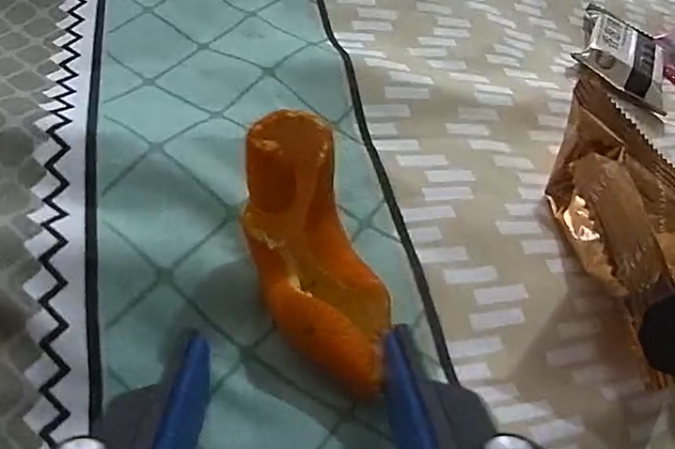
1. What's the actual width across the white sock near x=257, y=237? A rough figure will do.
not in view
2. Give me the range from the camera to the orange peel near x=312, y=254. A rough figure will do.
135 mm
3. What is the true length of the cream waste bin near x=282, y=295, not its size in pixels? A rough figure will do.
can't see any cream waste bin
